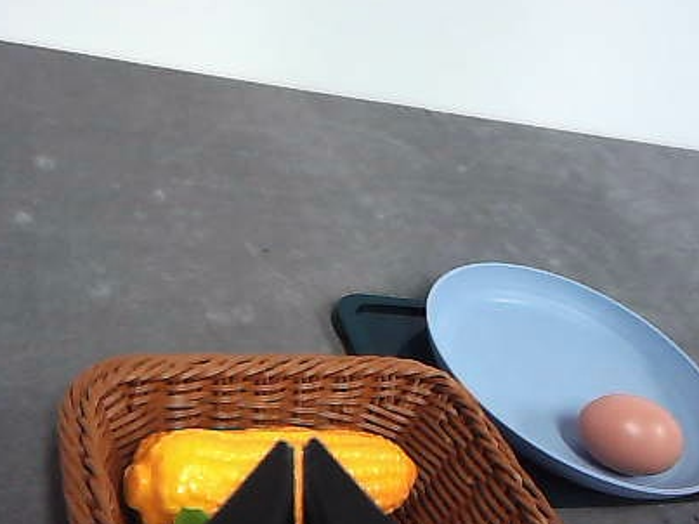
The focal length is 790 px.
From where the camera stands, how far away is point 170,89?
721 millimetres

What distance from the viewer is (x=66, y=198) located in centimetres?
52.7

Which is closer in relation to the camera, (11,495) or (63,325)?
(11,495)

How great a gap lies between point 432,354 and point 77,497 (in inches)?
11.37

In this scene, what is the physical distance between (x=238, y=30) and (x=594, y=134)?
1.621ft

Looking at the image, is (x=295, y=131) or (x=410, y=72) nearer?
(x=295, y=131)

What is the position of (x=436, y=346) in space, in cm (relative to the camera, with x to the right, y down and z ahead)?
(5.2, 5.1, 47.8)

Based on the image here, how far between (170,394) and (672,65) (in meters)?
0.851

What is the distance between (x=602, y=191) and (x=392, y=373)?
552mm

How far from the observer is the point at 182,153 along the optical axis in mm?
631

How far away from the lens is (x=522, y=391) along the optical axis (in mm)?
506

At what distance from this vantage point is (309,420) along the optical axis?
37.7 centimetres

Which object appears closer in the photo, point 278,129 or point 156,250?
point 156,250

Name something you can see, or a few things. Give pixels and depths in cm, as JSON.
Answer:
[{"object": "corn", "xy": [209, 467], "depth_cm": 30.3}]

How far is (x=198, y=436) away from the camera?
1.021ft

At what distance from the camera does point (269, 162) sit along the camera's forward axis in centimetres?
66.9

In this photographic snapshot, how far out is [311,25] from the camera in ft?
2.580

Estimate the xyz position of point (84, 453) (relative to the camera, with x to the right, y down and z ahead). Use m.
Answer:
(-0.097, 0.070, 0.284)
